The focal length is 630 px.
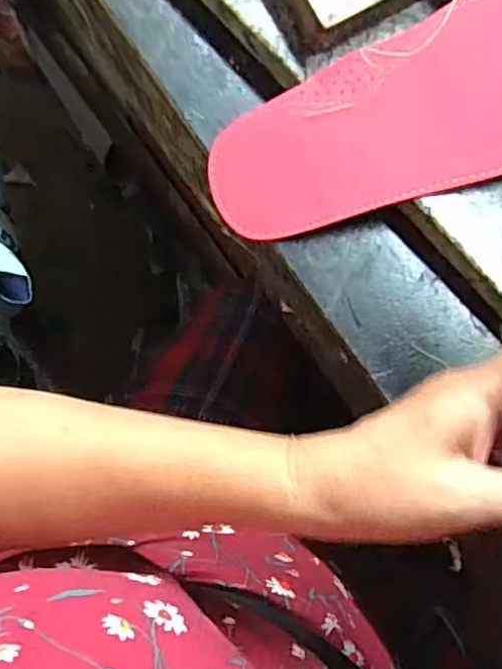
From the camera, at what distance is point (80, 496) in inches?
10.75

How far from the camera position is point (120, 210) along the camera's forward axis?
111.3cm

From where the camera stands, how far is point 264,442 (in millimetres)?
266

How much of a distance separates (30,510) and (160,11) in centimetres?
27.9

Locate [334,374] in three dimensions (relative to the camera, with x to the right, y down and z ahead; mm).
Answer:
(56, 28, 415)

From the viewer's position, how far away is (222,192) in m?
0.36

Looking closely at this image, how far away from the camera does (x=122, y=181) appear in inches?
43.56

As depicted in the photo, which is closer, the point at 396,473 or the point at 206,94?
the point at 396,473

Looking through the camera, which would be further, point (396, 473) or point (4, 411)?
point (4, 411)

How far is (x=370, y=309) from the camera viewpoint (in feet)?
1.18

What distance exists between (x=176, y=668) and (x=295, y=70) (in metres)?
0.30

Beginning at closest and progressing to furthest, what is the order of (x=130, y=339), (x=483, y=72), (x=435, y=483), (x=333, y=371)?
(x=435, y=483), (x=483, y=72), (x=333, y=371), (x=130, y=339)

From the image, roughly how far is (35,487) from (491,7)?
1.076 ft

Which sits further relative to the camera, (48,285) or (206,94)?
(48,285)

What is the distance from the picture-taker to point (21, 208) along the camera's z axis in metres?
1.08

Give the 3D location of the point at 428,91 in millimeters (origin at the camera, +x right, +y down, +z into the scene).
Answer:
(94, -126, 351)

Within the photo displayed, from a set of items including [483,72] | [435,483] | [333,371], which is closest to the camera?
[435,483]

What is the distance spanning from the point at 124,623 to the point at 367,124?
0.28 m

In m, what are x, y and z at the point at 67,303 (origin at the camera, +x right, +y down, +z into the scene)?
(-0.315, -0.048, 1.103)

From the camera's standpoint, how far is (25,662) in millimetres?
191

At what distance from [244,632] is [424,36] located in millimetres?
323

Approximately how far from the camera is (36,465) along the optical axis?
0.891 ft

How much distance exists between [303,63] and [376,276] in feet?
0.39
